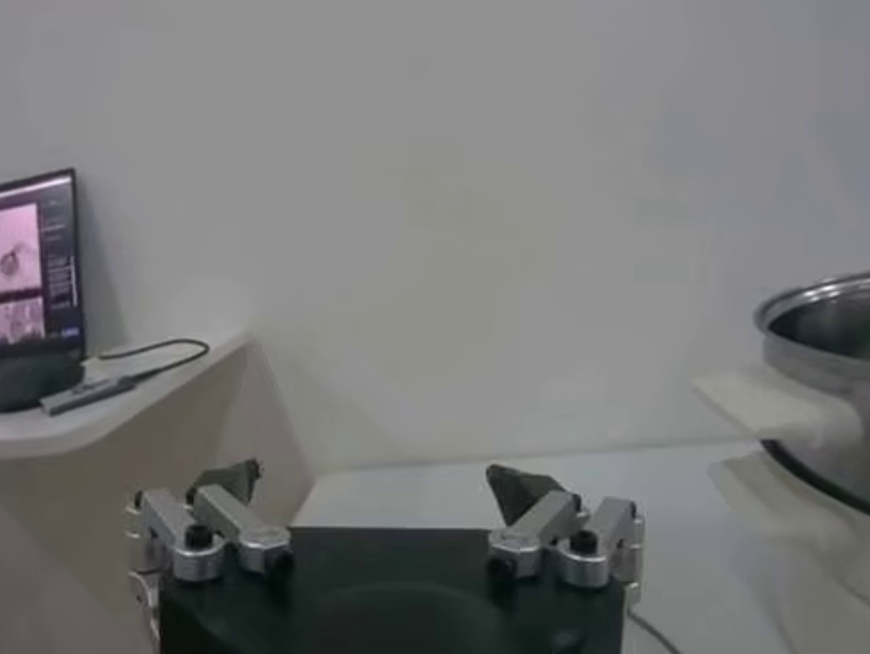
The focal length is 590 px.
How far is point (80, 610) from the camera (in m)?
0.939
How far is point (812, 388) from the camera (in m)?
0.296
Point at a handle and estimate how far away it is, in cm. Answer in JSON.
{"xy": [778, 409], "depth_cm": 29.3}
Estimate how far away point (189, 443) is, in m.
0.851
